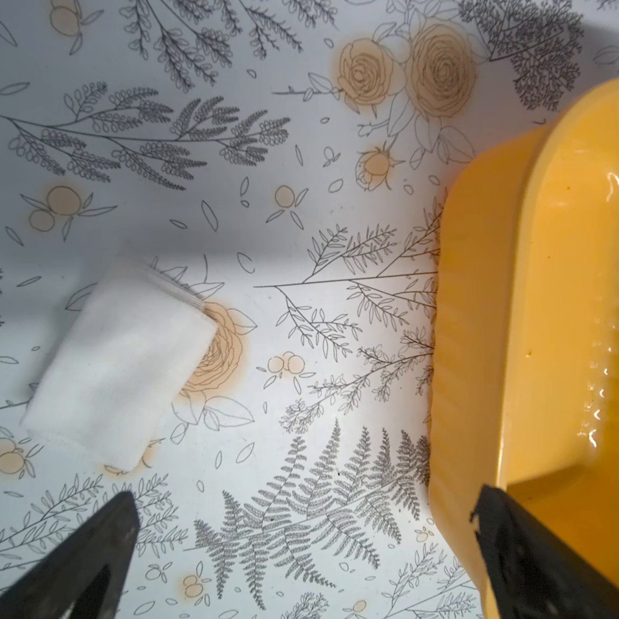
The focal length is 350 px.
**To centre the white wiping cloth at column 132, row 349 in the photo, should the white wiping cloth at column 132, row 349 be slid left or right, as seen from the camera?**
right

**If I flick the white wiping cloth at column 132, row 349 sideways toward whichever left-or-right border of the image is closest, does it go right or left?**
left

